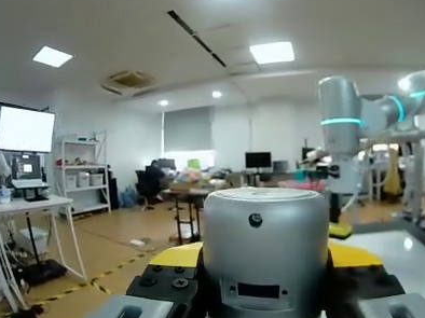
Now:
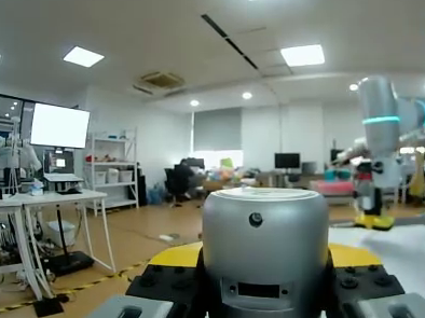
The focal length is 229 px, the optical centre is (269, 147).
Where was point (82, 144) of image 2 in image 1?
[48, 148]
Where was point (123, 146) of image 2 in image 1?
[94, 148]
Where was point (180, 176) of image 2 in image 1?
[152, 178]
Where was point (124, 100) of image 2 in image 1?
[94, 101]
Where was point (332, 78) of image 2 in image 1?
[302, 75]
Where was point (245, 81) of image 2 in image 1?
[214, 79]
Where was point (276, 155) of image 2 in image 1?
[247, 155]
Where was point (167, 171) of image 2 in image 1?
[138, 173]
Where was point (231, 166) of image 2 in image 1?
[198, 167]
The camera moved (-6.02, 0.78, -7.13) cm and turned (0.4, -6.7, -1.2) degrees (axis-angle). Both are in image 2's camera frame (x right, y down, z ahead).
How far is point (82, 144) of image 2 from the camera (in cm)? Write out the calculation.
In image 1: (48, 148)
Lens distortion: too large to triangulate
Estimated depth ~ 159.9 cm
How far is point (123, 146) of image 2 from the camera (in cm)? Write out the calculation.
In image 1: (94, 148)
Lens distortion: too large to triangulate
Estimated depth ~ 440.7 cm
